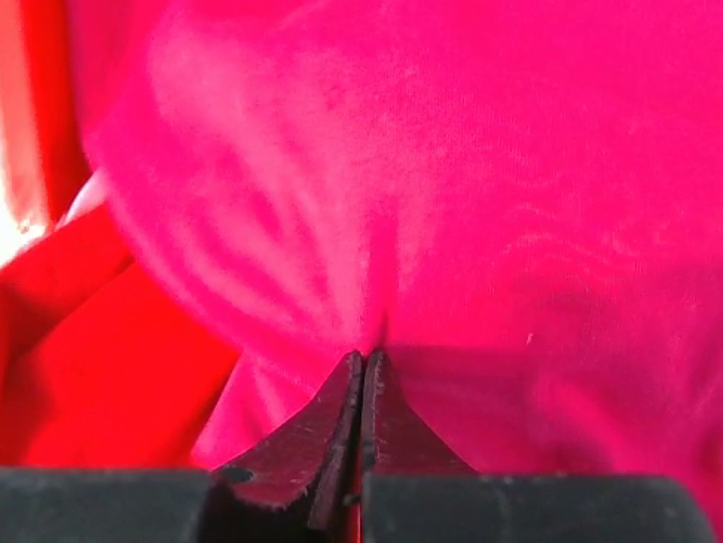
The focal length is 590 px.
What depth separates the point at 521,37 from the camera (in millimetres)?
161

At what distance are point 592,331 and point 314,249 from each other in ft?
0.245

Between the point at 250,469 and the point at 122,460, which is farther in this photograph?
the point at 122,460

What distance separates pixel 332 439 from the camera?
8.9 cm

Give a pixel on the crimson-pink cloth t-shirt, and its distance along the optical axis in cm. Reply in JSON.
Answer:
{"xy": [524, 164], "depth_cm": 15.2}

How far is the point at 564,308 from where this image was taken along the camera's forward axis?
14.8 centimetres

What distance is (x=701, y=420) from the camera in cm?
14.6

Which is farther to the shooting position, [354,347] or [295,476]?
[354,347]

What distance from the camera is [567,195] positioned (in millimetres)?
152

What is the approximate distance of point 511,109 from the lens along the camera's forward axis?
155 millimetres

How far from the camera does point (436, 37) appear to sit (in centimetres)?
15.7

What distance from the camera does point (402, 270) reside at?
0.147 m

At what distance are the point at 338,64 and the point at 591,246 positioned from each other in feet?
0.268

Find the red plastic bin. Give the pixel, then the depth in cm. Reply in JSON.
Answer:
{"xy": [15, 60], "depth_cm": 18.8}

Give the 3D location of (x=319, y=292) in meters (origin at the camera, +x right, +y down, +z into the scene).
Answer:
(-0.011, 0.005, 0.151)

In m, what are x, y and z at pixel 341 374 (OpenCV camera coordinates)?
(-0.004, 0.022, 0.124)

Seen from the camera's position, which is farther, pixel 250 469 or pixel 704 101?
pixel 704 101

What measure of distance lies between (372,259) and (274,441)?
2.65 inches

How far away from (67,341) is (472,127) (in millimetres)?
124
